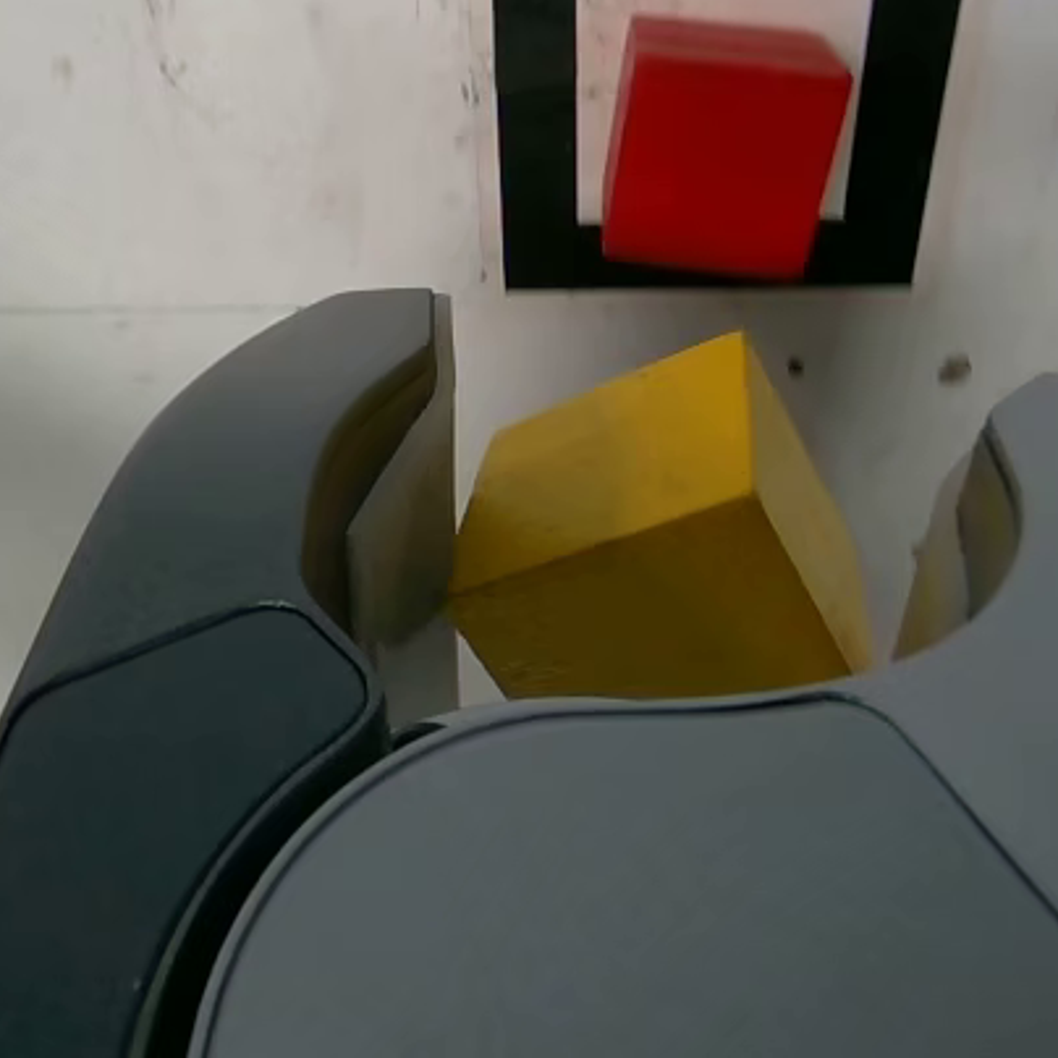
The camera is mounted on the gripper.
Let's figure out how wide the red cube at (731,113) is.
In reality, the red cube at (731,113) is 4.2 cm wide.
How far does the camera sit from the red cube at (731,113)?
In camera coordinates, the red cube at (731,113) has a depth of 19.5 cm.
